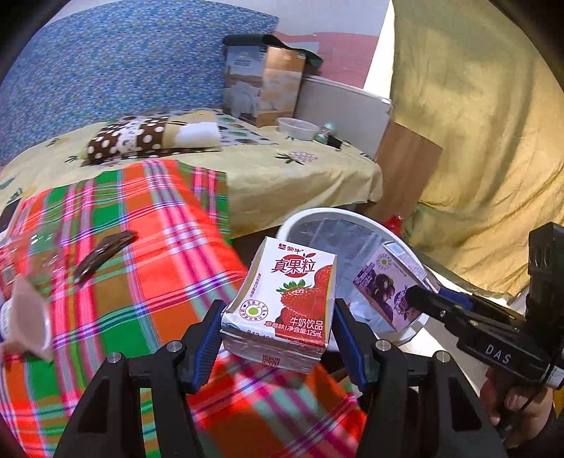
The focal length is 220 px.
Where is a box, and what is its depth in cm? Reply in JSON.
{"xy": [277, 322], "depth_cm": 9.5}
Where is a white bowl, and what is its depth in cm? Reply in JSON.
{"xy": [298, 129], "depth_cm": 96.3}
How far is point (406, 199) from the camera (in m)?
0.894
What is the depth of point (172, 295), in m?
0.177
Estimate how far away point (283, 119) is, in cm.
106.0
